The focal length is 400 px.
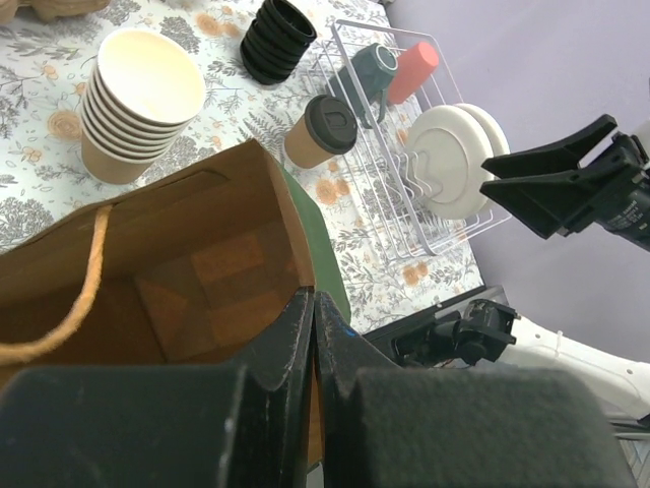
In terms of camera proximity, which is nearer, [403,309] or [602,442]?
[602,442]

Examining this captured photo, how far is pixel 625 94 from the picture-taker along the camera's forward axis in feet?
2.227

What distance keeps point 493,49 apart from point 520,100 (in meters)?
0.127

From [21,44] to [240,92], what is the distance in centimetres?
27.1

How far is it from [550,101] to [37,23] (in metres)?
0.837

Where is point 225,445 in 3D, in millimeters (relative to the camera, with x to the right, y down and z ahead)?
(-7, 15, 30)

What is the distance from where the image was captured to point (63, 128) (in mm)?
440

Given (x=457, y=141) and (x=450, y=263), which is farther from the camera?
(x=450, y=263)

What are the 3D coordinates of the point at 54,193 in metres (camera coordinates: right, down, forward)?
(-0.278, -0.057, 0.417)

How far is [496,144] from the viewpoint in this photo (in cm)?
62.7

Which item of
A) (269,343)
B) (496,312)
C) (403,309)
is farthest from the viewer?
(403,309)

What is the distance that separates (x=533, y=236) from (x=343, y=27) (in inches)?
23.21

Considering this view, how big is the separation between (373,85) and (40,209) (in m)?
0.505

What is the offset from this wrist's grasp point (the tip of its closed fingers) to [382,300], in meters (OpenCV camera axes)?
(0.110, 0.070, 0.515)

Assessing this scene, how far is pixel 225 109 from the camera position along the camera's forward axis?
1.918 feet

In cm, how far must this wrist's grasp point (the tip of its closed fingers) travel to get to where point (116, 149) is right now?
30.4

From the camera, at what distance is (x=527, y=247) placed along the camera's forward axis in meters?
0.838

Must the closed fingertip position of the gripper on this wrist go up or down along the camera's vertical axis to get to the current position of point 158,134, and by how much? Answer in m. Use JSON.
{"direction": "up", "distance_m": 0.117}

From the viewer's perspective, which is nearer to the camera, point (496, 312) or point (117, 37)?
point (117, 37)

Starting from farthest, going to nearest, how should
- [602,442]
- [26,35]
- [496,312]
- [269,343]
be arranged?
[496,312] → [26,35] → [269,343] → [602,442]

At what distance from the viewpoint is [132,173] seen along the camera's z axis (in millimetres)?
423

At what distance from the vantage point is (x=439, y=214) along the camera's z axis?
735 mm

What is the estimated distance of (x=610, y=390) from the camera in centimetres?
53.7

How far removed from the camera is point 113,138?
0.352m

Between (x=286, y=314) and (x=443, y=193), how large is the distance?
0.645 meters

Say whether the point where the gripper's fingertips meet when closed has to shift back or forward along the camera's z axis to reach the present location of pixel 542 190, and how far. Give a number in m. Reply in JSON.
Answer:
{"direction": "forward", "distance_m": 0.224}

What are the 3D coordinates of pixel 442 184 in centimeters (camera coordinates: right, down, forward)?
(21.9, -11.1, 69.7)
